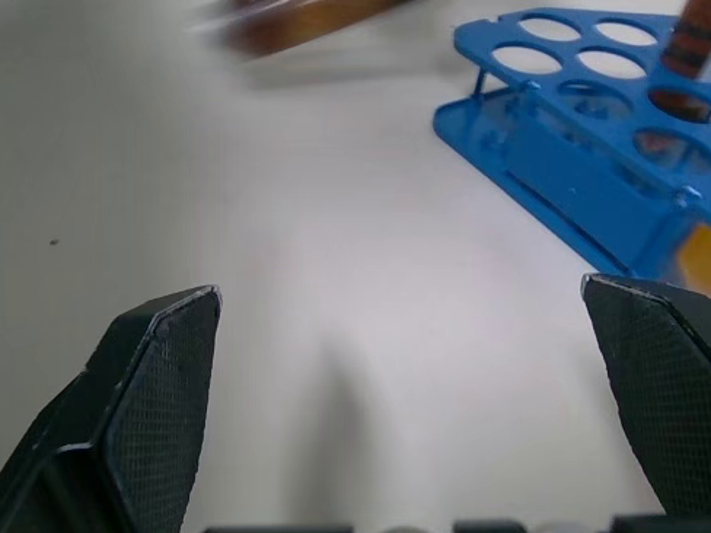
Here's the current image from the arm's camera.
Point (338, 503) has a depth from the camera of 14 cm.
As far as I can tell, point (123, 482) is 6 cm from the camera.
Relative to the camera, point (360, 392) sits at a depth of 16 cm.
In this image, the depth of point (487, 207) is roughly 23 cm.
Point (496, 498) has a depth from the camera of 15 cm.
Seen from the camera, of point (359, 447) and point (158, 490) the further one is point (359, 447).
Point (359, 447) lies at a distance from point (496, 498) of about 4 cm.
